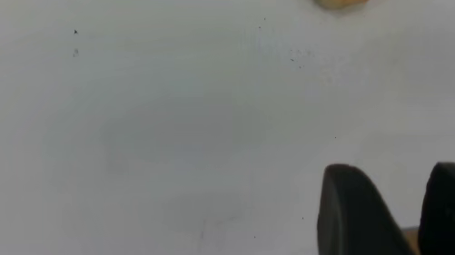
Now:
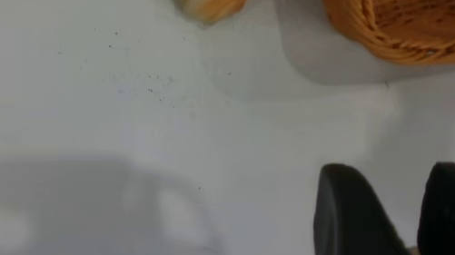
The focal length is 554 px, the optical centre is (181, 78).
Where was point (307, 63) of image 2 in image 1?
[433, 45]
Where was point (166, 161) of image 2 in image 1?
[306, 114]
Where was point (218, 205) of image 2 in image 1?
[354, 153]
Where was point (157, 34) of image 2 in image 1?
[298, 20]
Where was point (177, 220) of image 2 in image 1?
[316, 162]
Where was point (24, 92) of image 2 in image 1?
[193, 56]
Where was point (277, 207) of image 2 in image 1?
[411, 160]
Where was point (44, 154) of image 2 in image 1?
[206, 101]
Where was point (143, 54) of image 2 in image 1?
[287, 34]
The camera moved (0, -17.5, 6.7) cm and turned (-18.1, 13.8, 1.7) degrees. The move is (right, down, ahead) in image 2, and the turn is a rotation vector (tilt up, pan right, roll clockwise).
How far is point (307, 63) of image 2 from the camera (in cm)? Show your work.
Same point in image 1: (433, 45)
Lens distortion: small
Corrected for the turn = (433, 45) rotated by (18.1, -13.8, -1.7) degrees = (293, -137)
Shift in y = -137 - 63 = -200 px
Pixels from centre = -137 - 78 = -215 px
Depth = (focal length * move down - pixels from centre * move ahead) / shift = (554 * (-17.5) - (-215) * 6.7) / (-200) = (-9695 - (-1440.5)) / (-200) = -8254.5 / (-200) = 41.3 cm
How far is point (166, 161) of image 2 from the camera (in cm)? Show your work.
Same point in image 1: (306, 114)
Lens distortion: small
Corrected for the turn = (306, 114) rotated by (18.1, -13.8, -1.7) degrees = (169, -65)
Shift in y = -65 - 161 = -226 px
Pixels from centre = -65 - 78 = -143 px
Depth = (focal length * move down - pixels from centre * move ahead) / shift = (554 * (-17.5) - (-143) * 6.7) / (-226) = (-9695 - (-958.1)) / (-226) = -8736.9 / (-226) = 38.7 cm
